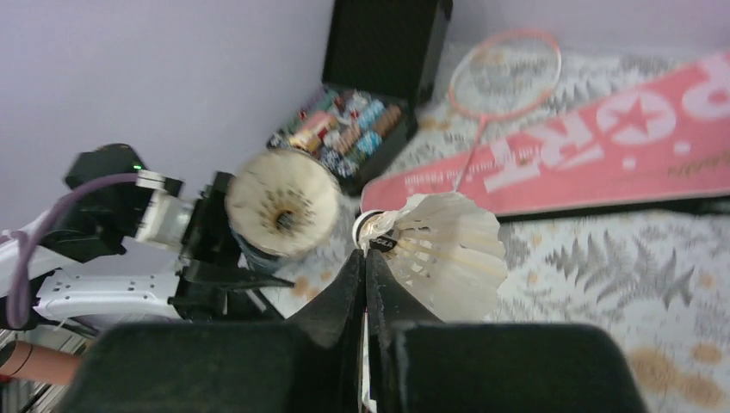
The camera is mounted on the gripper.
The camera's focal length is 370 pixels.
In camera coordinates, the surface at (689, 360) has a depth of 38 cm.
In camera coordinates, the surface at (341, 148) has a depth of 73 cm.
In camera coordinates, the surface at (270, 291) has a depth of 69 cm.
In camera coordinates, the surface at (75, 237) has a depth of 40 cm.
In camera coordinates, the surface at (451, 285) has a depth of 16 cm.
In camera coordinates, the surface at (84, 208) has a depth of 39 cm.
